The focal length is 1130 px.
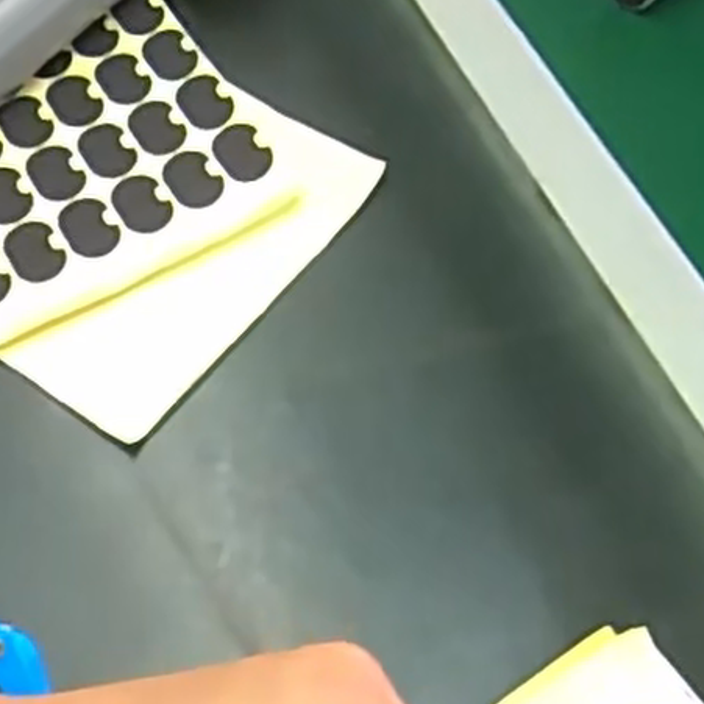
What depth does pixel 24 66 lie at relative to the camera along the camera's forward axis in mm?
460

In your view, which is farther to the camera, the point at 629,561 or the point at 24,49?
the point at 24,49

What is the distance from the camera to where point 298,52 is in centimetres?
50.9

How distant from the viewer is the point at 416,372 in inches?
15.79

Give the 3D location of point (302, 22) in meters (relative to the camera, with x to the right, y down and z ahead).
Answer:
(-0.023, -0.151, 0.516)

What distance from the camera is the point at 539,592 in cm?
36.1

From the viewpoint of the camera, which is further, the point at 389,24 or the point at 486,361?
the point at 389,24

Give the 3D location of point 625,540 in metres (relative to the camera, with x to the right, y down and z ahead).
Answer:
(0.087, 0.060, 0.362)

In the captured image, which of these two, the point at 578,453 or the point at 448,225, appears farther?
the point at 448,225

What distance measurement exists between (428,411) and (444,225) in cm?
8.1

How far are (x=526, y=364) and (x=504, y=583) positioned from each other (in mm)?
80

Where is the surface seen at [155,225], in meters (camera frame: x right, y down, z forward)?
(-0.075, -0.048, 0.429)

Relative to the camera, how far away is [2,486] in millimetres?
386

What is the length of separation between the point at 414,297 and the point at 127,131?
5.40 inches

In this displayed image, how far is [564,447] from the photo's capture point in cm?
38.2

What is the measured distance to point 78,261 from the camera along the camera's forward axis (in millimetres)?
420

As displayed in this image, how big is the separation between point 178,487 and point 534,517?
11.9 centimetres

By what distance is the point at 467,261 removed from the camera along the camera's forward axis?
42.6 cm

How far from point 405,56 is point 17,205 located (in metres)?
0.175

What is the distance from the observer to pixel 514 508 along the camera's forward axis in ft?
1.227

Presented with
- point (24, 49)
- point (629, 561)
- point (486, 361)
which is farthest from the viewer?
point (24, 49)

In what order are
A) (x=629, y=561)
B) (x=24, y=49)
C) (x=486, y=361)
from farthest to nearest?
(x=24, y=49), (x=486, y=361), (x=629, y=561)

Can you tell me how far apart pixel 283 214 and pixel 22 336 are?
10.7cm
